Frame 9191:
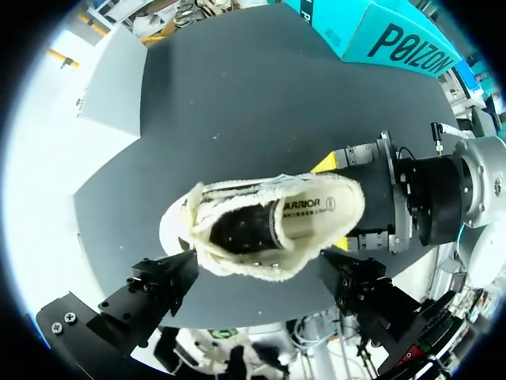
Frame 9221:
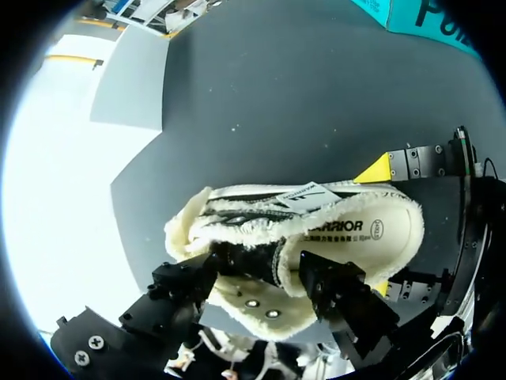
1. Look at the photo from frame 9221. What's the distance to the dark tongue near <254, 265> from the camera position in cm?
10.8 cm
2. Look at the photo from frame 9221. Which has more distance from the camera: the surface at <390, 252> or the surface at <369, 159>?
the surface at <369, 159>
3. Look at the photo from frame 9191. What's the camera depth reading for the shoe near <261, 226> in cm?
15.2 cm
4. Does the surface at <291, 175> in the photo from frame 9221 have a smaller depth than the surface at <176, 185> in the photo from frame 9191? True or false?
true
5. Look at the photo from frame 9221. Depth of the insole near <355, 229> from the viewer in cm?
11.9 cm
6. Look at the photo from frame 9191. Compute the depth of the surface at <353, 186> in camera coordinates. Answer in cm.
17.0 cm
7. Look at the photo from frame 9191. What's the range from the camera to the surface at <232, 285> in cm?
23.1 cm
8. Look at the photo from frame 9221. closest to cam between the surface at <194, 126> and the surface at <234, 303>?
the surface at <234, 303>
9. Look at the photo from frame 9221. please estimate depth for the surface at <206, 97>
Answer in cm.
19.9 cm
